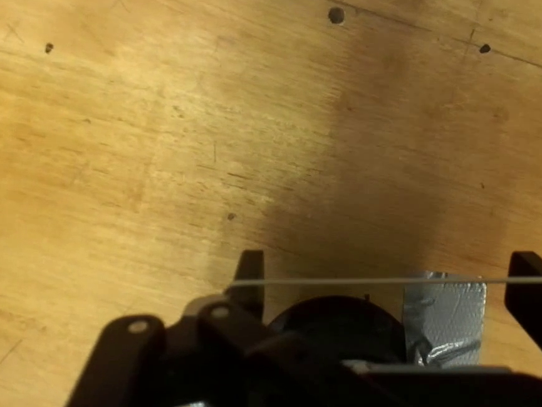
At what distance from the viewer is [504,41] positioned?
0.853ft

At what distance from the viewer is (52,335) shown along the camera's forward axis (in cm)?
27.7

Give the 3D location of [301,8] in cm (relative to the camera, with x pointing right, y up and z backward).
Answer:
(1.8, 11.3, -26.5)

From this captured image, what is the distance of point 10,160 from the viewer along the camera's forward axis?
276 millimetres

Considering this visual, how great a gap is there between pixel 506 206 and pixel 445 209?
0.037 meters

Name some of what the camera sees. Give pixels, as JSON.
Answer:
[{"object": "thin pale rubber band", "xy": [368, 281]}]

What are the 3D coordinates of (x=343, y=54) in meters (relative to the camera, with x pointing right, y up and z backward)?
(0.042, 0.086, -0.265)

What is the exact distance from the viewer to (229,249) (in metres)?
0.272

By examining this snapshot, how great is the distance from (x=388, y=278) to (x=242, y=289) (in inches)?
6.31

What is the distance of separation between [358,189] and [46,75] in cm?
19.1

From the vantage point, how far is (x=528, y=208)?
0.264 metres

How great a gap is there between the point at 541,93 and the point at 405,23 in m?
0.090

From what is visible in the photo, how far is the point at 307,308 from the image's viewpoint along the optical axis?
0.264 metres

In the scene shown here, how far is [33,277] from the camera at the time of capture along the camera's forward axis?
0.908ft

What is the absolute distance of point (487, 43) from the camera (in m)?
0.260
